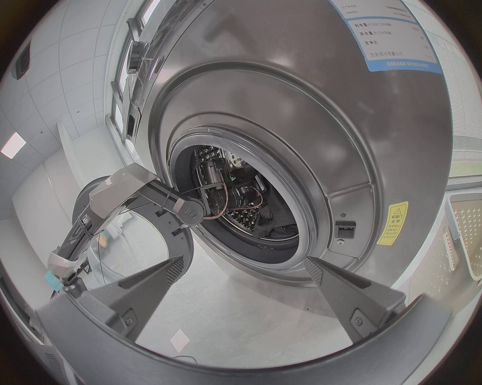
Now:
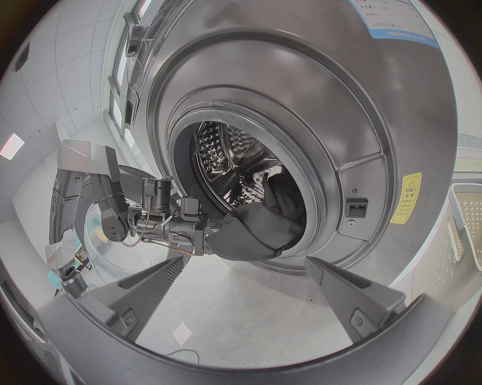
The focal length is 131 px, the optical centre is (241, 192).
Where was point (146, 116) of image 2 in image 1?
[148, 134]
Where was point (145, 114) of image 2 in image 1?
[146, 132]
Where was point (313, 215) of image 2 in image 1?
[305, 234]
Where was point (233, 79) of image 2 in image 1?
[230, 107]
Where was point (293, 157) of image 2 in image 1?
[285, 183]
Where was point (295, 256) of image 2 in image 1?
[290, 268]
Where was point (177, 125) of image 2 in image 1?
[178, 145]
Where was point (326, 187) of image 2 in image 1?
[316, 211]
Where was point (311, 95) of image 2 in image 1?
[303, 128]
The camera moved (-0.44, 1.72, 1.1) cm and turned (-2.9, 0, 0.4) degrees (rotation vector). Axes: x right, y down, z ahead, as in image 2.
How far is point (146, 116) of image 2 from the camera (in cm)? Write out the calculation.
Match in image 1: (148, 134)
Lens distortion: too large to triangulate
Depth: about 20.1 cm
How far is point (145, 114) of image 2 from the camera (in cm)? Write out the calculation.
Match in image 1: (146, 132)
Lens distortion: too large to triangulate
Depth: about 20.0 cm
